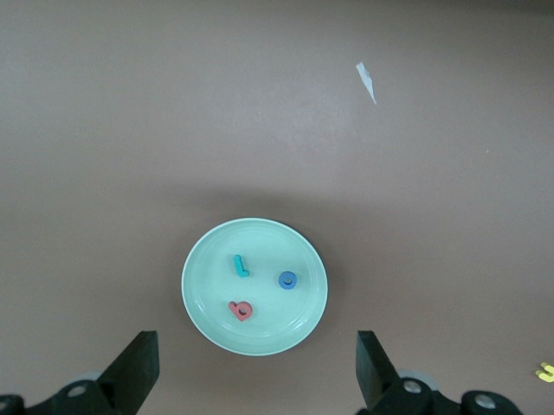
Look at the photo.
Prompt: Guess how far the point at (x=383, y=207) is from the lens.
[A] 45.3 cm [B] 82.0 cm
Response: A

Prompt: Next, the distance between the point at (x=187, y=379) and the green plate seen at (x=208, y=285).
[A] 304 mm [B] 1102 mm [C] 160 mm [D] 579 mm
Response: C

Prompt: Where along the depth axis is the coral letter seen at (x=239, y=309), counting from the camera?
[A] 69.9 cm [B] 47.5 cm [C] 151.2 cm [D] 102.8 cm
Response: B

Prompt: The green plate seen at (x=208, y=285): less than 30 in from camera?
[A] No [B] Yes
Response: B

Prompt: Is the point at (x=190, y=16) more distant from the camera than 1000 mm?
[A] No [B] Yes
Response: A

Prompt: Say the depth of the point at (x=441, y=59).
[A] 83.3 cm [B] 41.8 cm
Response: B

